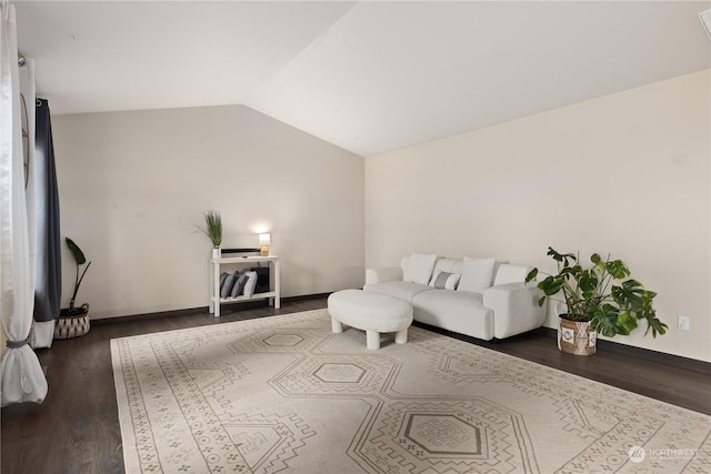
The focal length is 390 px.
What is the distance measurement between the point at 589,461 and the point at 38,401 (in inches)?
129

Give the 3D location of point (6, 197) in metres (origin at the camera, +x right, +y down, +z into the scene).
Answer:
(-2.00, -0.23, 2.21)

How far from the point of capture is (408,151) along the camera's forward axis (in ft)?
20.0

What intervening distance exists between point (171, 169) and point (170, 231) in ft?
2.76

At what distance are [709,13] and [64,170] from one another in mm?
6090

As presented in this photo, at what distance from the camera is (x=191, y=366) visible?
10.8 ft

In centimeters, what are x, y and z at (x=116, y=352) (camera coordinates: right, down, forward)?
(-229, 110, 370)

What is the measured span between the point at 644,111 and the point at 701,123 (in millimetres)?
440

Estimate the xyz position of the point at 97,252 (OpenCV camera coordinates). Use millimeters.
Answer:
(-3163, 190, 4742)

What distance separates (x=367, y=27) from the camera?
11.1ft

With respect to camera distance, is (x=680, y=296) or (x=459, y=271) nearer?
(x=680, y=296)

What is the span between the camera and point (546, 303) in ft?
14.0

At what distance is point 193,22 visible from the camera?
2.91 m

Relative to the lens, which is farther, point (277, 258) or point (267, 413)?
point (277, 258)

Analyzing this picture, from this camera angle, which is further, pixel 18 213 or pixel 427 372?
pixel 427 372

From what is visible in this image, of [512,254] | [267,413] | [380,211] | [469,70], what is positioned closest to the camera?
[267,413]

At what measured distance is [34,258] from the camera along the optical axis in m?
2.62

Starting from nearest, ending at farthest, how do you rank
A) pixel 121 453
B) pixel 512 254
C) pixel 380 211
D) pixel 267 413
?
pixel 121 453 → pixel 267 413 → pixel 512 254 → pixel 380 211

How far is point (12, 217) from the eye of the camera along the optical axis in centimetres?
228

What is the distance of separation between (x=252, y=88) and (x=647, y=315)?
15.8ft

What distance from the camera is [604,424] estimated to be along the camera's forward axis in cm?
228

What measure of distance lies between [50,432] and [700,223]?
4816 millimetres

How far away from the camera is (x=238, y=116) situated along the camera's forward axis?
574 cm
